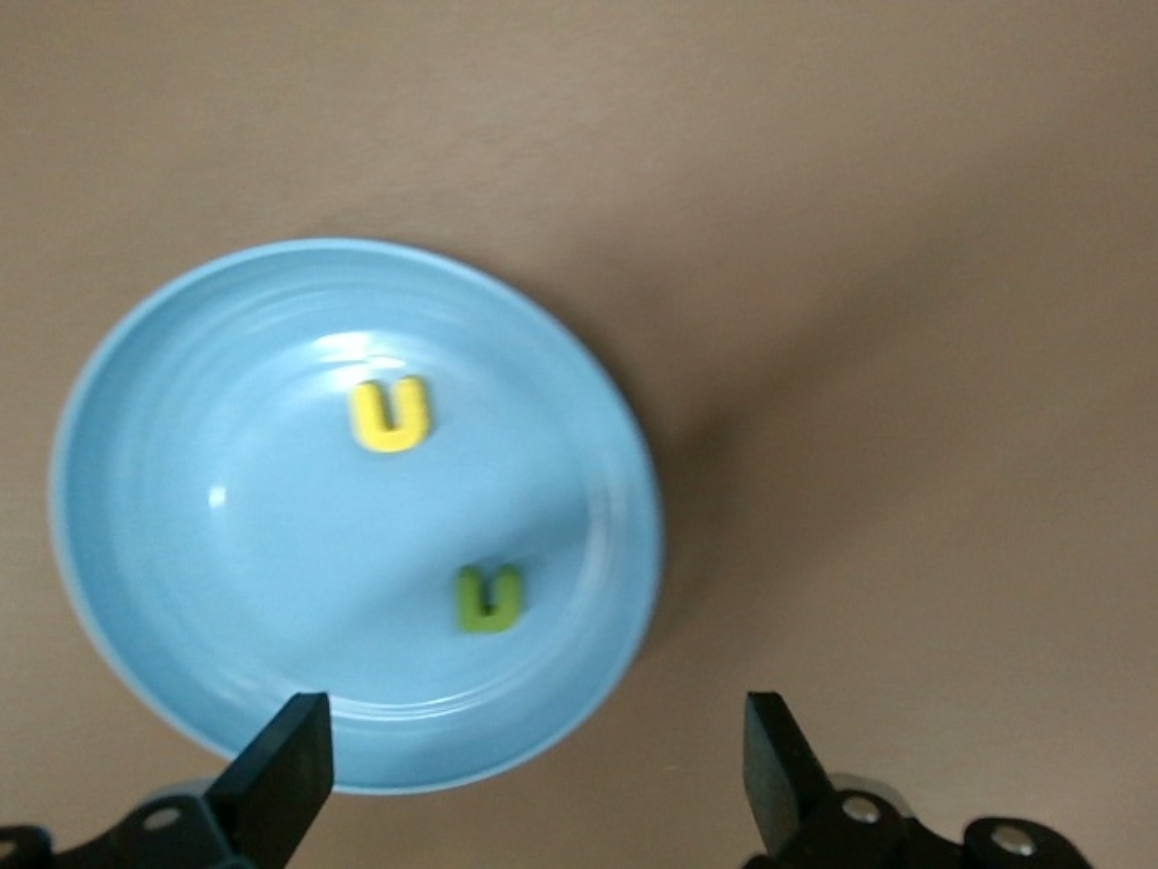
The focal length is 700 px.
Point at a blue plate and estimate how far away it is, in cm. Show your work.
Position in the image: (147, 362)
Edges: (63, 419), (651, 609)
Apparent size = √((651 - 63)² + (609 - 419)²) = 618 px
True size ≈ 19.5 cm
Depth = focal length × true size / apparent size = 700 × 19.5 / 618 = 22.1 cm
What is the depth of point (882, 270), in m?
0.232
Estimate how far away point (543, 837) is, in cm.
29.4
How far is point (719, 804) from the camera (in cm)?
29.1
